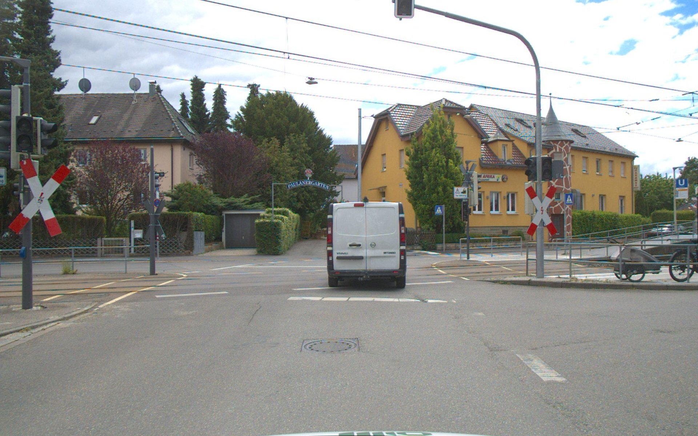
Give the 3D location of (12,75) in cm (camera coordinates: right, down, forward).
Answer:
(-1675, -649, 2874)

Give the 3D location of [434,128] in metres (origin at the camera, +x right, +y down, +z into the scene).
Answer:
(5.47, -5.66, 40.42)

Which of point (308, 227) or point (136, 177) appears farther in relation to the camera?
point (308, 227)

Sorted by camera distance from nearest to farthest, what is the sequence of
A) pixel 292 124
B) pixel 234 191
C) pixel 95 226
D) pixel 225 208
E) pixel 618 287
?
pixel 618 287
pixel 95 226
pixel 225 208
pixel 234 191
pixel 292 124

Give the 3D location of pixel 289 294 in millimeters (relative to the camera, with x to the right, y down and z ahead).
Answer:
(-1385, 1623, 12556)

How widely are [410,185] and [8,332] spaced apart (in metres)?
34.2

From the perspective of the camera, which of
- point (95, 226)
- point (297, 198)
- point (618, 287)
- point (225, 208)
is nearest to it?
point (618, 287)

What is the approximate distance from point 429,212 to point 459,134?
6829 mm

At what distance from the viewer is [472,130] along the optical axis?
4387cm

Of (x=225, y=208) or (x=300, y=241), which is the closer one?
(x=225, y=208)

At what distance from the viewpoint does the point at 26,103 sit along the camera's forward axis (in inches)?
1130

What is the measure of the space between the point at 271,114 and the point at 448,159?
60.8 ft

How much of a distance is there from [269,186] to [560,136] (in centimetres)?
2384

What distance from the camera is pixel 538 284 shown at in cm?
1447

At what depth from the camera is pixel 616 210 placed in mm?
58096

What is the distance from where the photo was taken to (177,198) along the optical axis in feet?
126

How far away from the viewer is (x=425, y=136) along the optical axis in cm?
4028

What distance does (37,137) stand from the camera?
29577 mm

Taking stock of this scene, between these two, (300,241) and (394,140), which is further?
(300,241)

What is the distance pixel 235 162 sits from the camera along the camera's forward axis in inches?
1704

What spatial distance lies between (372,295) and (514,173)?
35.4 meters

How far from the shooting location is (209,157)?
45.1m

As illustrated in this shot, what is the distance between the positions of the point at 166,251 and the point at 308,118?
25.0 meters
